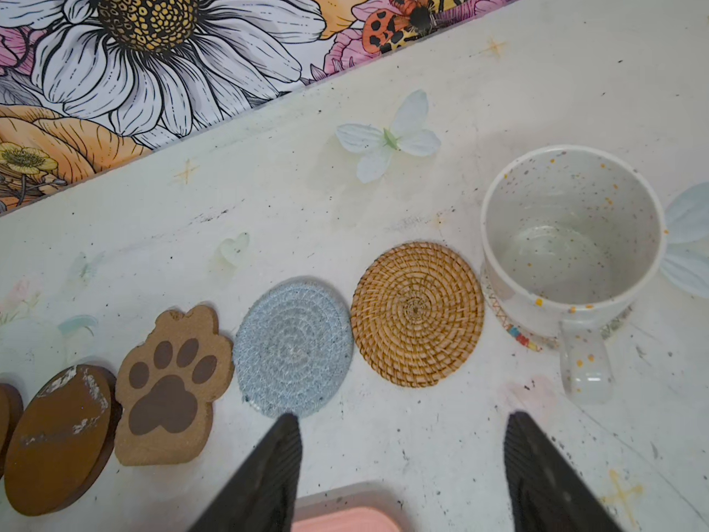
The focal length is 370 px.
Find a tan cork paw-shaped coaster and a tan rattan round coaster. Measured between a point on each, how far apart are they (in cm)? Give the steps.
Tan cork paw-shaped coaster: pixel (176, 373), depth: about 31.9 cm
Tan rattan round coaster: pixel (418, 311), depth: about 29.3 cm
Offset across the image: about 21.5 cm
Depth offset = 31.9 - 29.3 = 2.6 cm
Distance = sqrt(offset across the image^2 + depth offset^2) = sqrt(21.5^2 + 2.6^2) = 21.7 cm
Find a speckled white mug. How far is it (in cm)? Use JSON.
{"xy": [571, 208], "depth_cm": 25.5}
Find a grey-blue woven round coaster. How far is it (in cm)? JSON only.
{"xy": [293, 347], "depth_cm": 30.2}
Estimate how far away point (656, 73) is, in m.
0.328
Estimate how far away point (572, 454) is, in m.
0.232
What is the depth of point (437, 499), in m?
0.239
